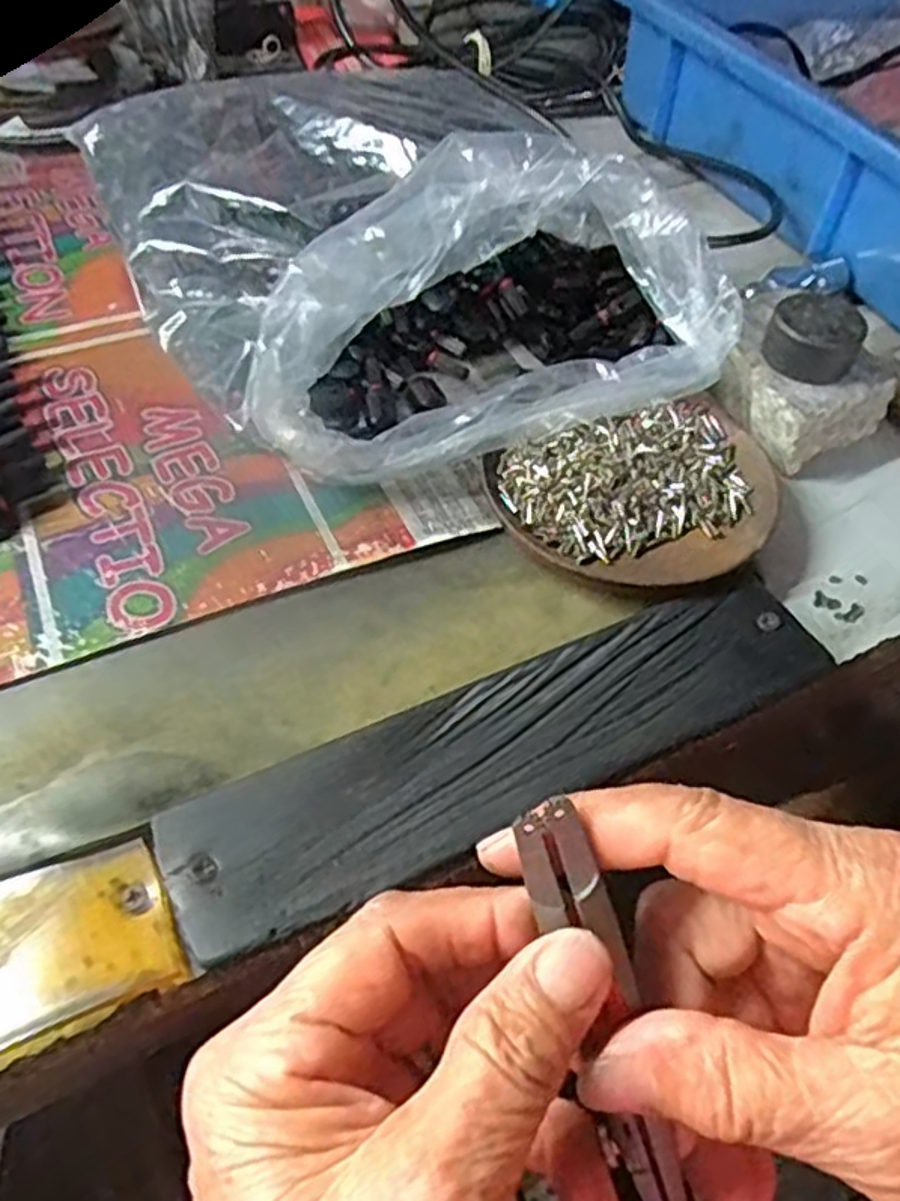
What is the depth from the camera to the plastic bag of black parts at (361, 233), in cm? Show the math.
Opposite edges: (132, 288), (735, 288)
True span across the view ≈ 28.8 cm
Span in the image = 735 − 132 = 603 px
Focal length ≈ 870 px
Depth = focal length × true span / span in the image = 870 × 28.8 / 603 = 41.6 cm
